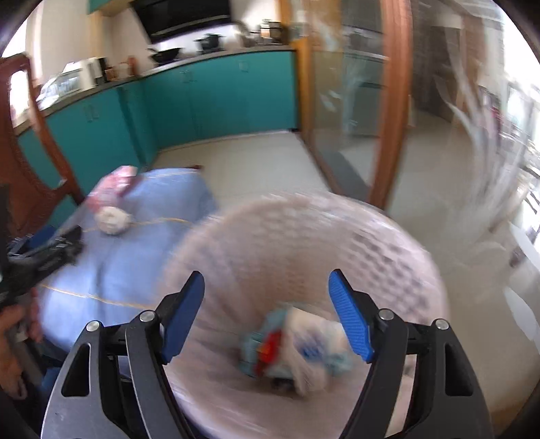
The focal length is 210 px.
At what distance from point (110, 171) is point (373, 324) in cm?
142.5

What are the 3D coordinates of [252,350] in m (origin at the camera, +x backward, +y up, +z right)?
(-0.236, -0.171, -0.023)

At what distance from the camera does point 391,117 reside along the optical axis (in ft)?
1.467

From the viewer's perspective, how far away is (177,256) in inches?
7.94

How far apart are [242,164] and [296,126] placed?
0.688 meters

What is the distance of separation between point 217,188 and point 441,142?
3.721 feet

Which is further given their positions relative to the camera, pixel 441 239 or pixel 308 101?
pixel 308 101

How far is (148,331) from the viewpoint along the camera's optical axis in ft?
0.197

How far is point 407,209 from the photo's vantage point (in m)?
0.491

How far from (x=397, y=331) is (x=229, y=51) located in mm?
1804

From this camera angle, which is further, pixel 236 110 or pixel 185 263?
pixel 236 110

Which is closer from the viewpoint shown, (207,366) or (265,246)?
(207,366)

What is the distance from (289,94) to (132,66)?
1.682 meters

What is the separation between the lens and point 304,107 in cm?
138.1

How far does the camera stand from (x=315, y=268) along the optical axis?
1.062 ft

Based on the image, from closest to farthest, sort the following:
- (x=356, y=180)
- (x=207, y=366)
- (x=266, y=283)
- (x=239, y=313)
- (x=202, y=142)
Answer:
(x=207, y=366) < (x=239, y=313) < (x=266, y=283) < (x=356, y=180) < (x=202, y=142)

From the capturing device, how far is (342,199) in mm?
253

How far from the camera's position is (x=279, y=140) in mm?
1646

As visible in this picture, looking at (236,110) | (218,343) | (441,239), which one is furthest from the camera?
(236,110)

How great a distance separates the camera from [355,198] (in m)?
0.847

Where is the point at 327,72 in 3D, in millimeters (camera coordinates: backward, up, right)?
(-823, 725, 287)

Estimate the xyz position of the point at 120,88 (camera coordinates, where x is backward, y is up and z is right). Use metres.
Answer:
(-0.974, 0.918, -1.045)

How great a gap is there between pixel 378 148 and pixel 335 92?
1.499 feet
